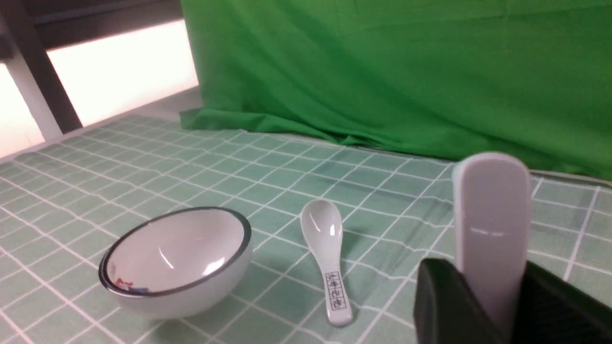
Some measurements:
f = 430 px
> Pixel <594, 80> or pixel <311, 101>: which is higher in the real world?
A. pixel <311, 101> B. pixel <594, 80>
B
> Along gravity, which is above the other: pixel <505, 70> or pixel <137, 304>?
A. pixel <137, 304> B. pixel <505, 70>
B
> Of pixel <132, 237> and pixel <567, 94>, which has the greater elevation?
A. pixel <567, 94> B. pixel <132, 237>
A
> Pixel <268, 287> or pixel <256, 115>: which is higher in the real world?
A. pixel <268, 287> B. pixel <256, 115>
B
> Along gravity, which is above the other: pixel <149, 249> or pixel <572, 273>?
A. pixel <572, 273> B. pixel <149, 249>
B
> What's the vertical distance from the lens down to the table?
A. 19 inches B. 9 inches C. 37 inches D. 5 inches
B
